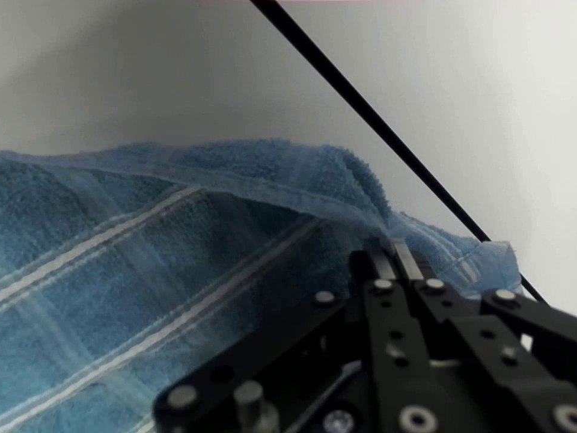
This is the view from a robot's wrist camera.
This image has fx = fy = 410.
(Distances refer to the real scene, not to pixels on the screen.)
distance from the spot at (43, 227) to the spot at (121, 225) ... 31 millimetres
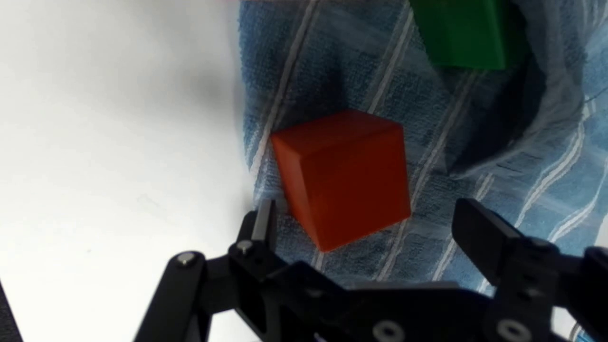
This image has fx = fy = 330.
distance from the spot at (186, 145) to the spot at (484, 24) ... 151 millimetres
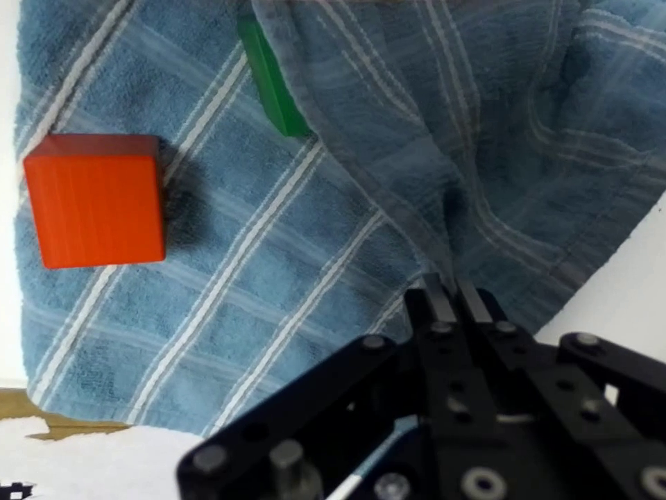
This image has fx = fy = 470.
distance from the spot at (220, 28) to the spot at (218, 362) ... 201 millimetres
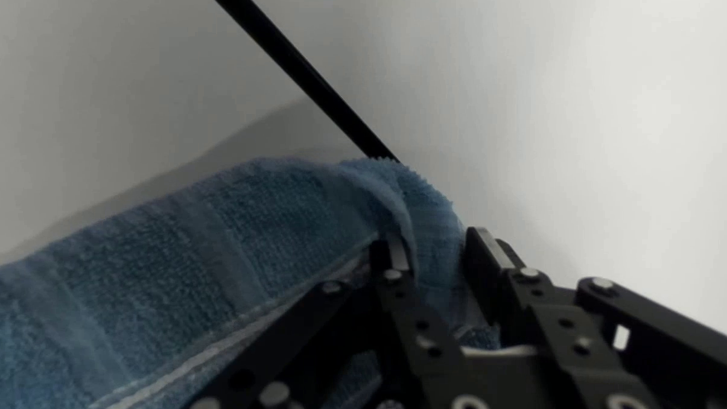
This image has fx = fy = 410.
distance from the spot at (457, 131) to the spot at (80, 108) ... 141 millimetres
